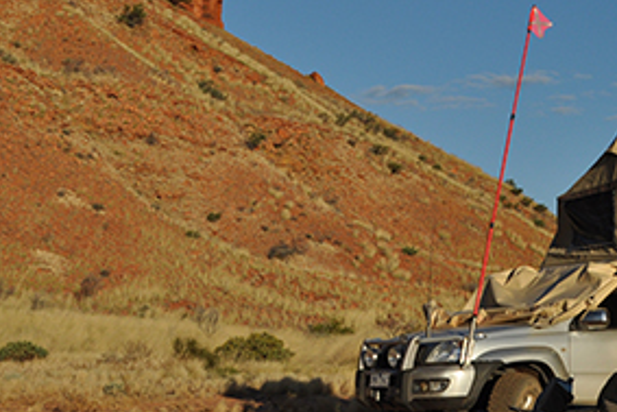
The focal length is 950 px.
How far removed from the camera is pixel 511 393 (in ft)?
32.5

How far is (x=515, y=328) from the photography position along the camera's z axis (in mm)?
10351

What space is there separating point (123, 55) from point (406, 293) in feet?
77.6

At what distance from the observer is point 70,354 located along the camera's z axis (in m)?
22.0

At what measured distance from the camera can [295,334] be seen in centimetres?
2782

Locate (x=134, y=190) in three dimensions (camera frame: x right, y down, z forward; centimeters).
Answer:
(-805, -73, 4412)

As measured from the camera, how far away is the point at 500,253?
49175mm

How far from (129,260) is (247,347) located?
17.3 m

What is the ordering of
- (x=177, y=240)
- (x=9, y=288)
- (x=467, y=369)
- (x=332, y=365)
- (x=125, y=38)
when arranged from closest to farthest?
1. (x=467, y=369)
2. (x=332, y=365)
3. (x=9, y=288)
4. (x=177, y=240)
5. (x=125, y=38)

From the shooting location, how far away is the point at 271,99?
60213mm

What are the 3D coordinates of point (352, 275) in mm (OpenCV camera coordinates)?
(1942, 3063, 42401)

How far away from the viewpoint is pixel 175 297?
35.6 meters

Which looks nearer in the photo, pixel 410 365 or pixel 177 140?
pixel 410 365

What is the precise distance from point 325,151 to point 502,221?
11177 millimetres

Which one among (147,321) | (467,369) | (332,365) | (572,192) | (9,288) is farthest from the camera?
(9,288)

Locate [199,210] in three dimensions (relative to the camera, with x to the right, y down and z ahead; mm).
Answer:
(-5106, 177, 44789)

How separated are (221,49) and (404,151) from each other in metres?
15.5

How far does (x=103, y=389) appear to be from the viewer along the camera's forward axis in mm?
15523

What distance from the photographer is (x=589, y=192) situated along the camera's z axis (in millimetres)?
12434

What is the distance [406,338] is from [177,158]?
3810 centimetres

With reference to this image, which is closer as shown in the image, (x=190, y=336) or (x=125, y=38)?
(x=190, y=336)

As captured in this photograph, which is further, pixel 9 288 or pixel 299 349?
pixel 9 288

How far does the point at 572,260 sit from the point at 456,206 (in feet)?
137
